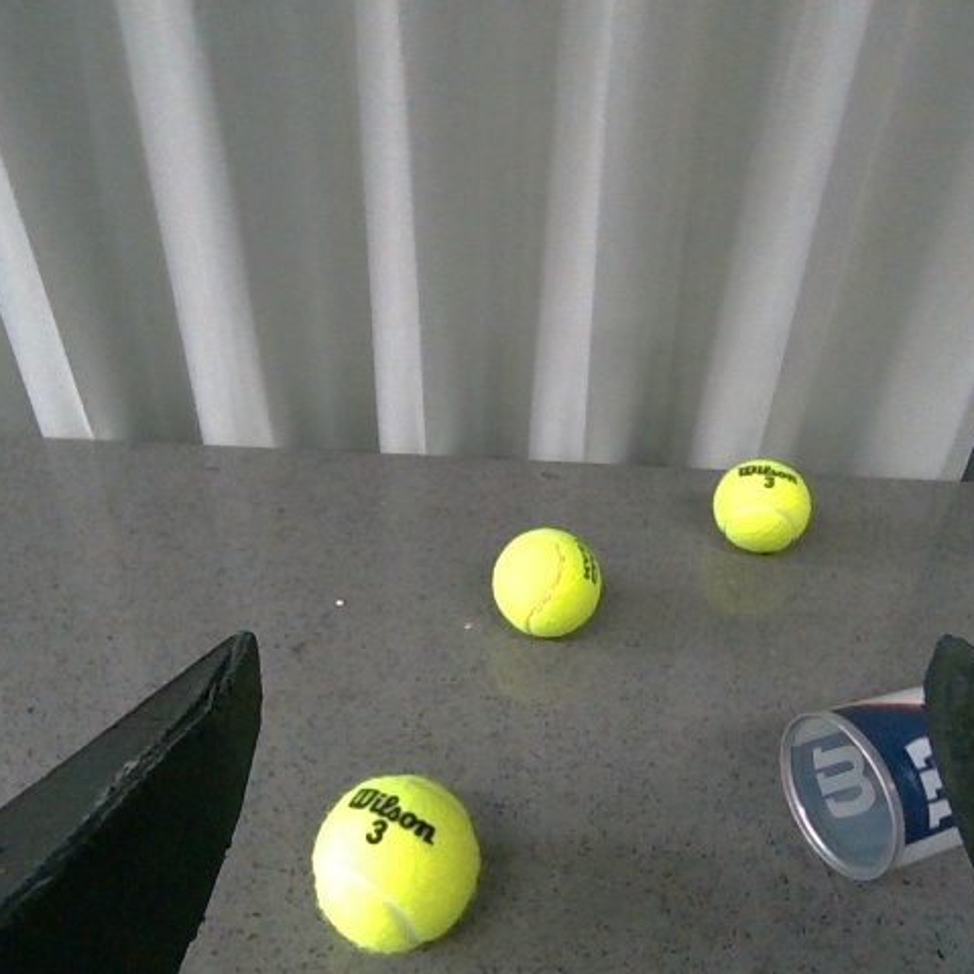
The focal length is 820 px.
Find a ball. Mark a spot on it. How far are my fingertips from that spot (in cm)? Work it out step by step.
Where the fingertips would meet: at (582, 669), depth ~ 10.2 cm
Ball: at (397, 853), depth ~ 31.4 cm
Forward = object depth - fingertip depth = 31.4 - 10.2 = 21.2 cm
Right of the fingertips ~ -5.3 cm
Down from the fingertips ~ 11.7 cm
Straight-line distance = sqrt(forward**2 + right**2 + down**2) = sqrt(21.2**2 + (-5.3)**2 + 11.7**2) = 24.8 cm
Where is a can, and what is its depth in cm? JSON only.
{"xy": [853, 796], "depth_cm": 41.0}
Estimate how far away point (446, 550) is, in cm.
59.0
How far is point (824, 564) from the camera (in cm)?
60.4
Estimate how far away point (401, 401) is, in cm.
69.8
